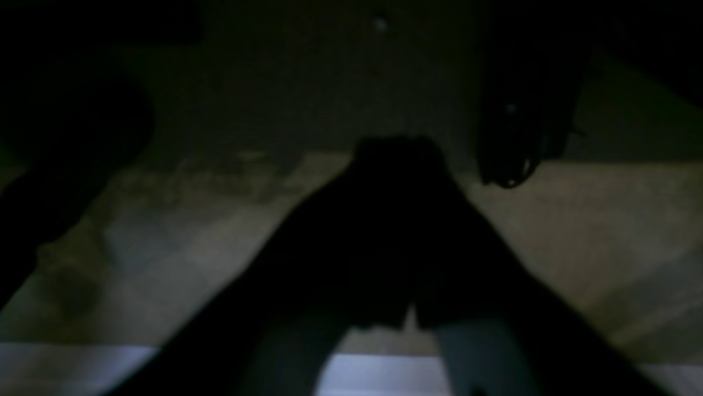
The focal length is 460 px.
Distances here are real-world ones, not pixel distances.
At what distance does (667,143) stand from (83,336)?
51.17 inches

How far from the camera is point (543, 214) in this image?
2.532 feet

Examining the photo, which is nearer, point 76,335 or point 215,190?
point 215,190

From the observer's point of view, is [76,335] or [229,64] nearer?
[229,64]

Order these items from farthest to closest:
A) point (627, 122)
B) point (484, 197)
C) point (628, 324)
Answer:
point (628, 324)
point (484, 197)
point (627, 122)

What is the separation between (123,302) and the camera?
1.054 meters

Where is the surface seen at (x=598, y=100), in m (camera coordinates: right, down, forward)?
(0.362, -0.144, 0.644)

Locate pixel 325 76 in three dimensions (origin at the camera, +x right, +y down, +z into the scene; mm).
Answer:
(-37, -179, 677)

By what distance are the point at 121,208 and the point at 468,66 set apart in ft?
2.186

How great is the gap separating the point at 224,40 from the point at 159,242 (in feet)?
1.479

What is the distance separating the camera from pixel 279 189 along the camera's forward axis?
817 millimetres

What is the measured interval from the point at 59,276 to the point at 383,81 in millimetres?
815

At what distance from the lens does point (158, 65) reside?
27.24 inches

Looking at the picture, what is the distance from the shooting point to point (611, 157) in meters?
0.696

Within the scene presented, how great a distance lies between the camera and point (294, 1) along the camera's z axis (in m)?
0.615

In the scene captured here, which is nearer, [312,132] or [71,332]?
[312,132]

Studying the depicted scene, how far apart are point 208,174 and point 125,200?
0.574 ft

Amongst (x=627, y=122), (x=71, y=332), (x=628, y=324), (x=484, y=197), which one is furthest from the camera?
(x=71, y=332)

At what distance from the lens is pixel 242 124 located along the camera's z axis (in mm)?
740

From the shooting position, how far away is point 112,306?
41.96 inches

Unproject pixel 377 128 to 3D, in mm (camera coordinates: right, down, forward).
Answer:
(43, -110, 724)

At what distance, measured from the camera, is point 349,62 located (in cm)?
65.9

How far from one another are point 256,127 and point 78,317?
711mm
